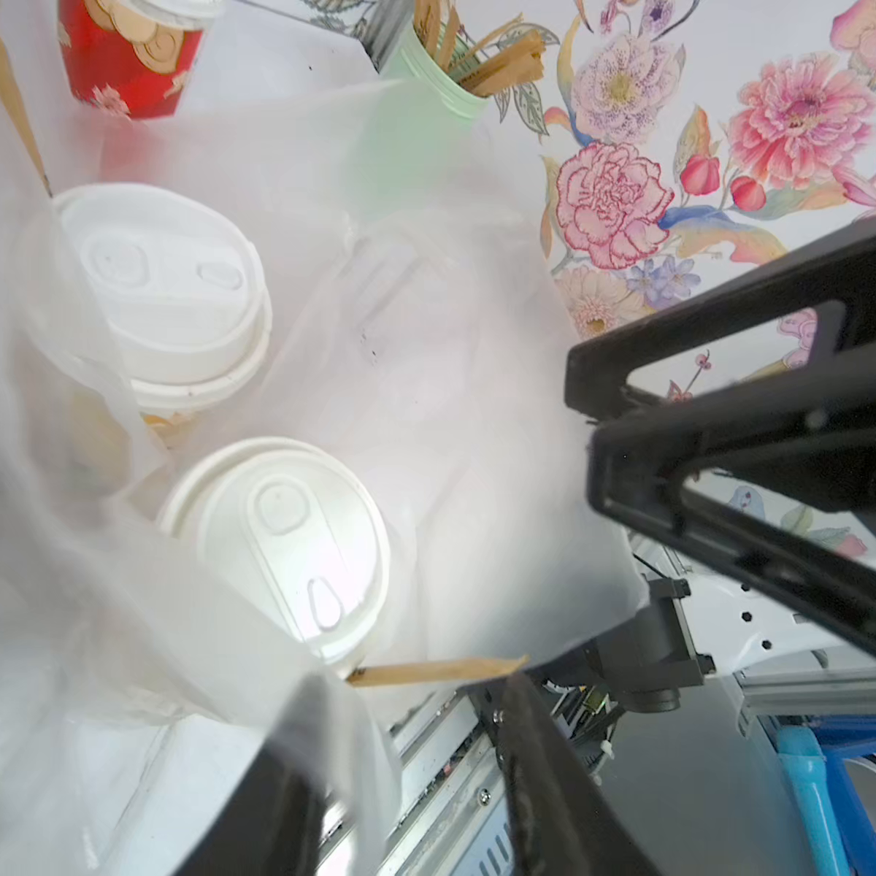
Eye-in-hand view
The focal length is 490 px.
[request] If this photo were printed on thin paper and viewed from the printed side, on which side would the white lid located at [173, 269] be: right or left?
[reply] left
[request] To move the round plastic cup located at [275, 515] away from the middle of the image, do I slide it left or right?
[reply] left
